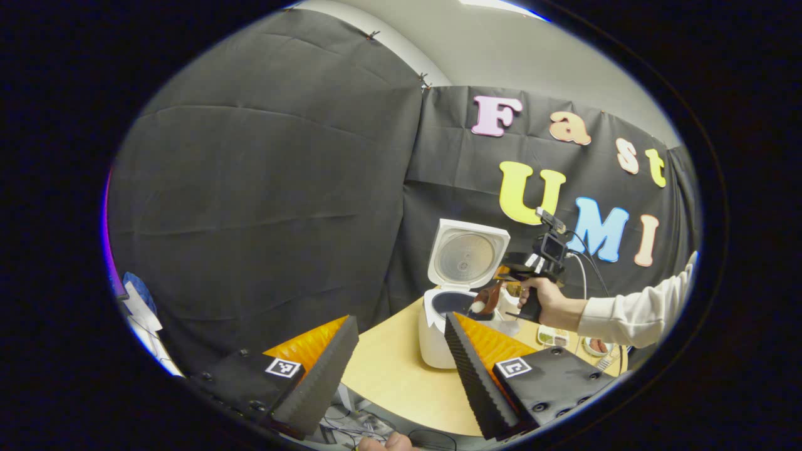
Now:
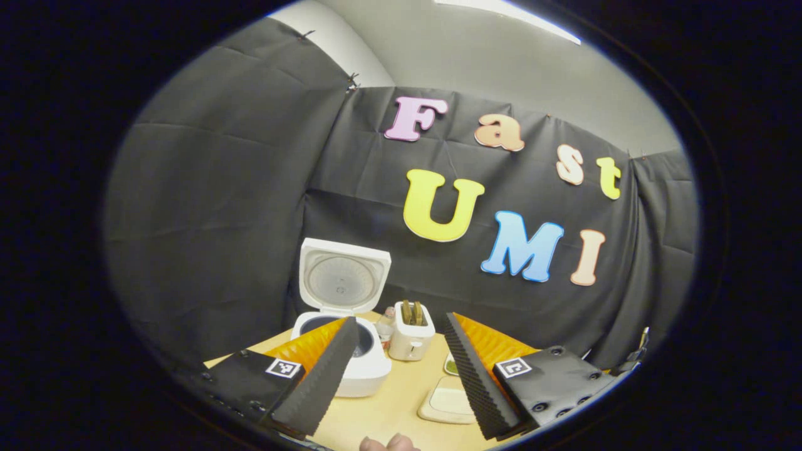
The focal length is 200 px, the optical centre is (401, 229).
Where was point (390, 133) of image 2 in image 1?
[476, 129]
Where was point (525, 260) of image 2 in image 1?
[600, 241]
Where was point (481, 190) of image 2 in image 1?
[563, 179]
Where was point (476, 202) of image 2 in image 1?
[560, 189]
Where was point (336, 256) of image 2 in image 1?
[467, 233]
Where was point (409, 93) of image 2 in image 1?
[483, 92]
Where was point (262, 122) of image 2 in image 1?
[361, 117]
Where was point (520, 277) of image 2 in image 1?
[596, 257]
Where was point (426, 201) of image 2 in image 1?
[518, 189]
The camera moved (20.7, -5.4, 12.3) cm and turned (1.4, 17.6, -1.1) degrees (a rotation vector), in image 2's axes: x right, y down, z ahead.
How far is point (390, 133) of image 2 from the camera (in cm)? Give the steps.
In image 1: (476, 129)
Lens distortion: too large to triangulate
Depth by eye: about 102.7 cm
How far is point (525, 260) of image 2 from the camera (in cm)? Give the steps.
In image 1: (600, 241)
Lens distortion: too large to triangulate
Depth by eye: about 81.5 cm
